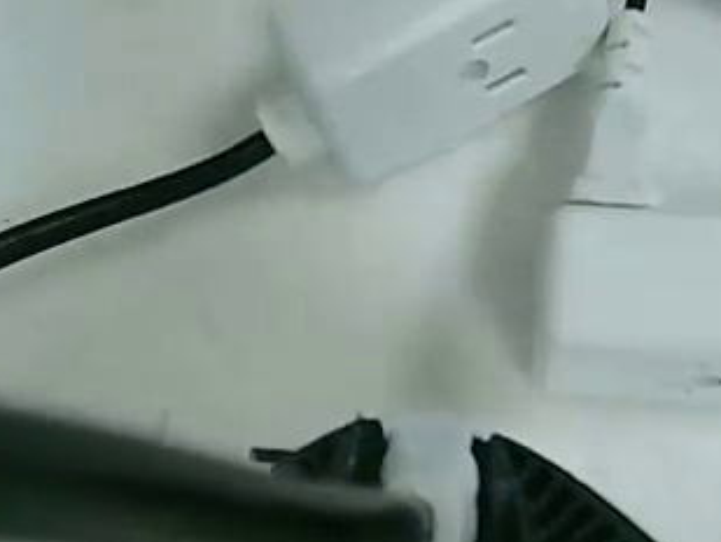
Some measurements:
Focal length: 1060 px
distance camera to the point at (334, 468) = 0.124 metres
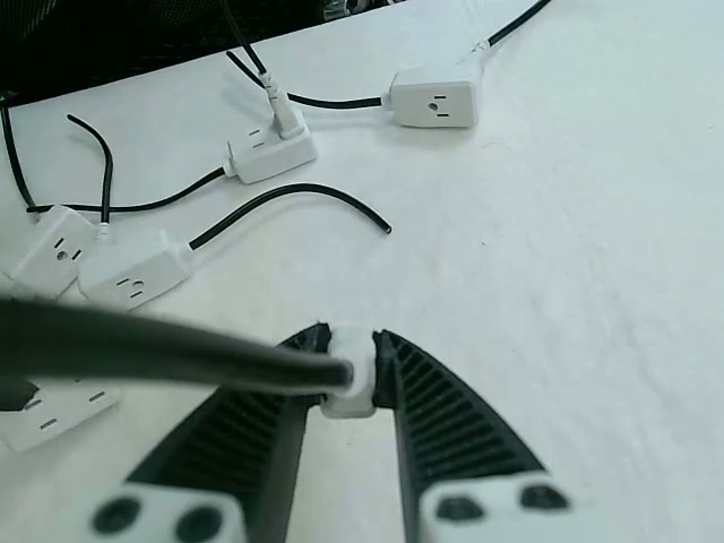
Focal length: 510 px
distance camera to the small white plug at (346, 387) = 0.115 metres
